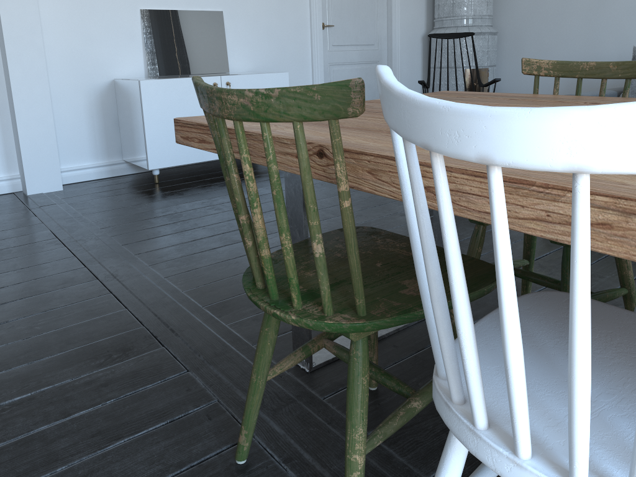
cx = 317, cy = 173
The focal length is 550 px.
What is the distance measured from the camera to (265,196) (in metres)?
3.43

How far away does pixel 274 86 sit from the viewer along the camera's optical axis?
14.1ft

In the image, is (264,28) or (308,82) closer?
(264,28)

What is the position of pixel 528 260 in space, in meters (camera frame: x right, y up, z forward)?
(0.66, -0.28, 1.73)

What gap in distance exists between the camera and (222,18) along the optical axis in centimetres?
453

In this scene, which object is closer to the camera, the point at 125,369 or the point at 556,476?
the point at 556,476

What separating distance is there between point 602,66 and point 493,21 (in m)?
4.72

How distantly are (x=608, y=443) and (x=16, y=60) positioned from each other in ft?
12.5

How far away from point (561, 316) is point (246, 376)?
0.92 metres

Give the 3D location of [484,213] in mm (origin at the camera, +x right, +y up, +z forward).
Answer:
(197, -47, 645)

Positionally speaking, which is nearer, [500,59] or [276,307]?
[276,307]

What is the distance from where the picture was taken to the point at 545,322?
85 cm

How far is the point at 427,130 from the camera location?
508mm

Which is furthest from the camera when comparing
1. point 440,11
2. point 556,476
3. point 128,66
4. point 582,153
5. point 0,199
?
point 440,11

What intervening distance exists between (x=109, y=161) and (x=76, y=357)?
2745mm

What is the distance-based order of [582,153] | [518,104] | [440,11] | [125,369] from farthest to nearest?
[440,11] → [125,369] → [518,104] → [582,153]

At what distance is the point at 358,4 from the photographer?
17.9ft

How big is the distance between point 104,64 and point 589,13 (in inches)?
170

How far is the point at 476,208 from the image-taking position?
654 millimetres

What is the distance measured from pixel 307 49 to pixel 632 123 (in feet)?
16.0

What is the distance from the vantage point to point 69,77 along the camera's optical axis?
3.90 metres

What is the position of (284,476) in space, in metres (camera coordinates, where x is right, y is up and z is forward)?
(-0.07, -0.63, 1.14)

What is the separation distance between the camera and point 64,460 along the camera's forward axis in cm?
121
